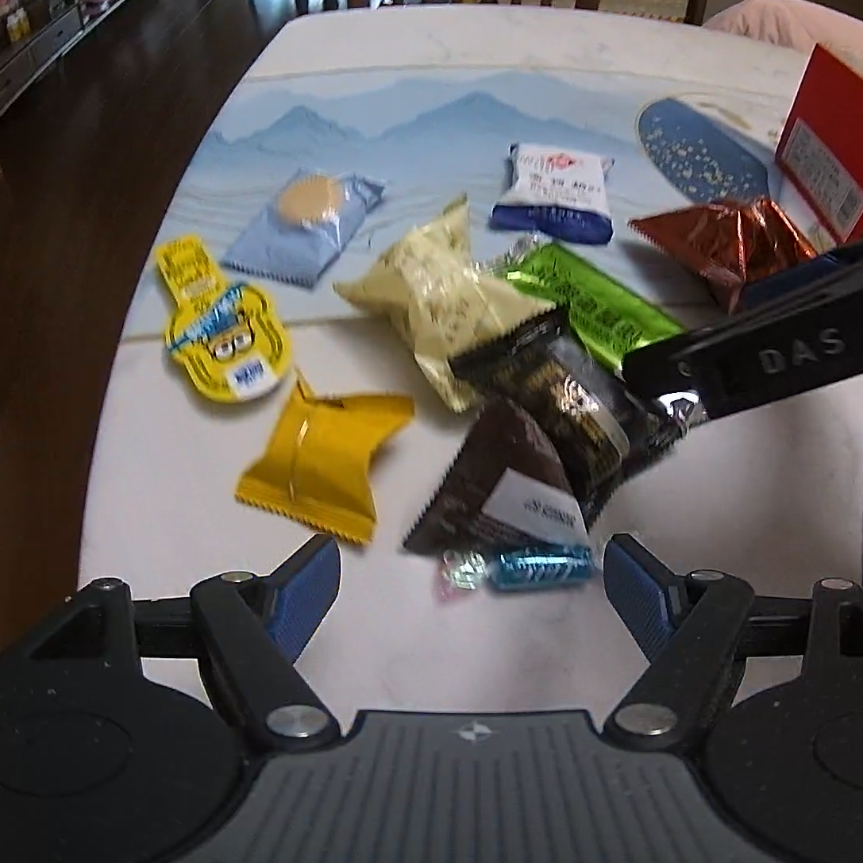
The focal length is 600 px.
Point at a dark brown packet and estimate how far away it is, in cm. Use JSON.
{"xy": [605, 435], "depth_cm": 21.0}
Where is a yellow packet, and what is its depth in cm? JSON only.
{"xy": [310, 475], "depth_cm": 20.4}
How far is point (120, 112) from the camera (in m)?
1.823
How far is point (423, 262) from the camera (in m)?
0.229
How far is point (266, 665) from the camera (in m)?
0.070
